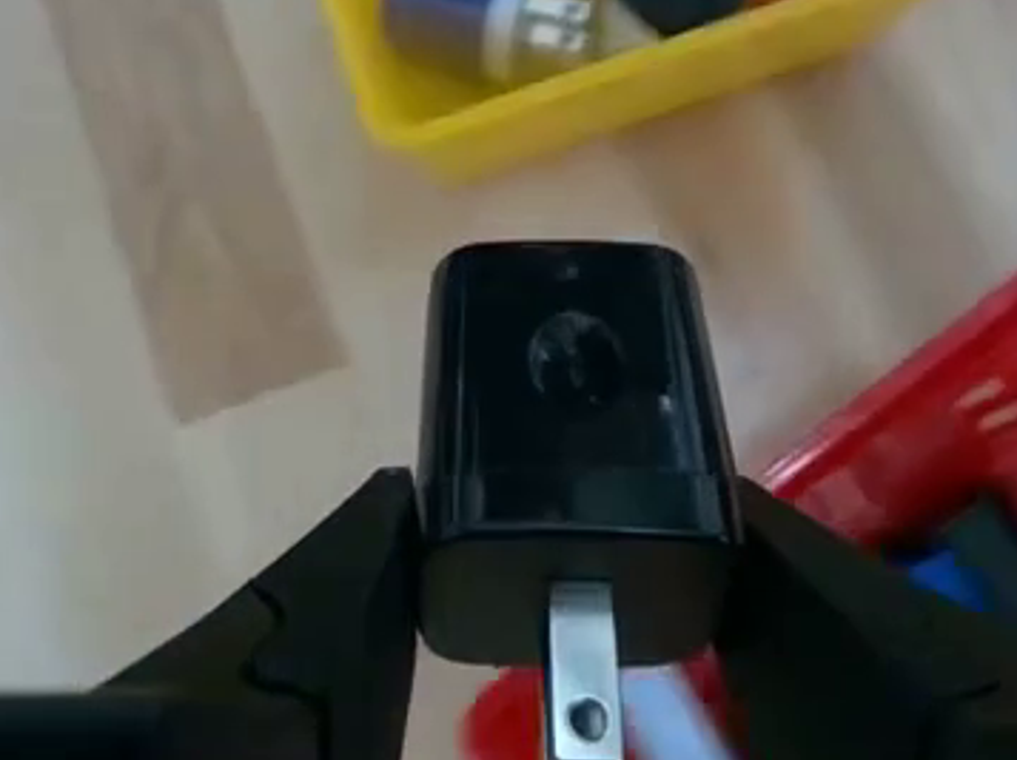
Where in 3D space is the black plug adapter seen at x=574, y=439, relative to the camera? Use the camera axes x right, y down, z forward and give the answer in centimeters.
0.9, 0.8, 8.7
